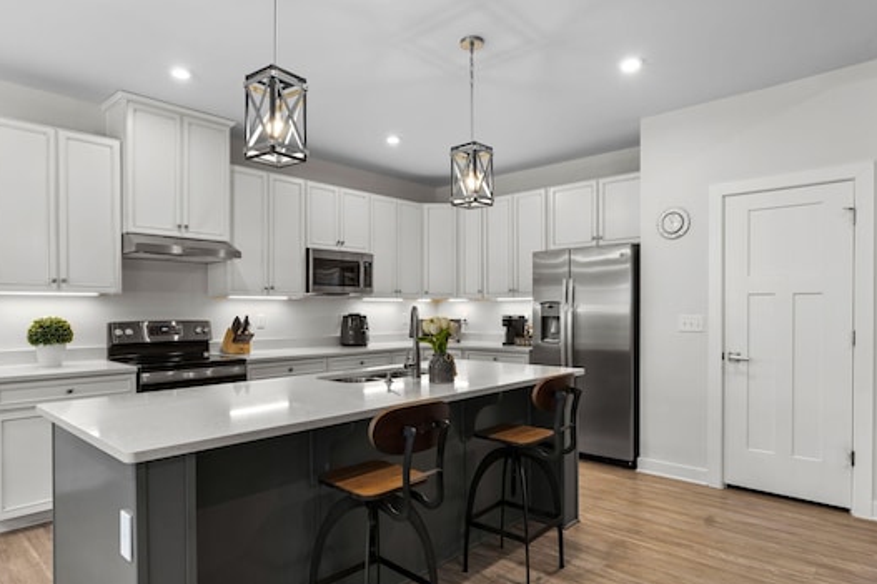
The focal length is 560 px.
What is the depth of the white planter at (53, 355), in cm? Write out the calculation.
Edges: (35, 355), (65, 355)
True span: about 19.0 cm
Apparent span = 65 - 35 = 30 px
Distance from the camera = focal length * true span / apparent span = 560 * 19.0 / 30 = 354.7 cm
